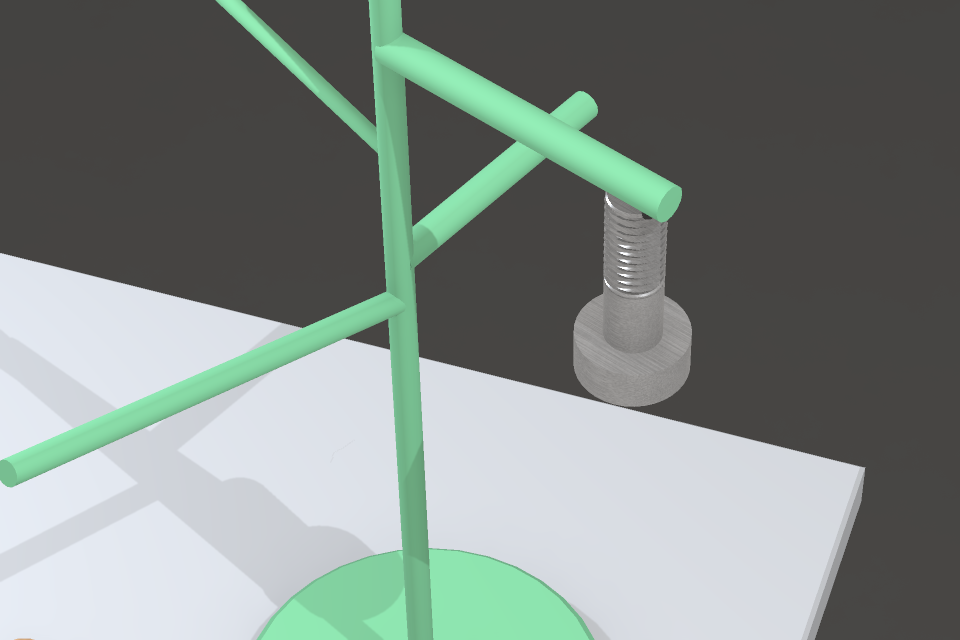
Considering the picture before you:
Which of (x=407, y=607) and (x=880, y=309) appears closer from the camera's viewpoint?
(x=407, y=607)

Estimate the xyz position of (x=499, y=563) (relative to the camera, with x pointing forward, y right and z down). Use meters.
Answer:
(1.231, 0.008, 0.102)

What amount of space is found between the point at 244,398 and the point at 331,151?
1179mm

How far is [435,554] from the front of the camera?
1.235 m

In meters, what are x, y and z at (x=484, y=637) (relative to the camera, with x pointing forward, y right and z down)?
(1.205, 0.002, 0.131)

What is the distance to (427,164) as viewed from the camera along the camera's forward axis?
2.471 meters

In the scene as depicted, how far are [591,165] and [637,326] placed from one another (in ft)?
0.210

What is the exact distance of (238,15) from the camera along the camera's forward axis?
0.979 m

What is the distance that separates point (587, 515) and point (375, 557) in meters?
0.098

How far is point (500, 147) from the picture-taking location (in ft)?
8.149

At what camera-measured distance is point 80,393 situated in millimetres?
1323

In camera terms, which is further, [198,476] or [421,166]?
[421,166]

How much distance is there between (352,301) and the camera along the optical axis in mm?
2365

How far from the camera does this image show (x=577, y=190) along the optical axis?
2447 millimetres

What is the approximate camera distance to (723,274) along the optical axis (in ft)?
7.801

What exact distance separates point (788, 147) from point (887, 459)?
1.146ft

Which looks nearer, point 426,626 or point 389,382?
point 426,626

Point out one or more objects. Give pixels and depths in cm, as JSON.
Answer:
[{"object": "bolt", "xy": [632, 317], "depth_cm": 92.2}]
